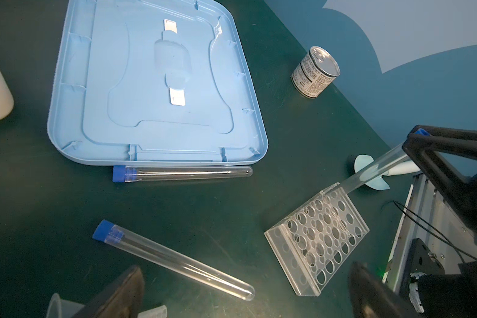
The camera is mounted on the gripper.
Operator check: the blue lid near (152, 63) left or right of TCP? left
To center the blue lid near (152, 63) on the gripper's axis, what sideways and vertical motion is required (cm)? left by 12.3 centimetres / up by 6.7 centimetres
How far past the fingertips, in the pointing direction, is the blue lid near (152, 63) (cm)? about 24.5 centimetres
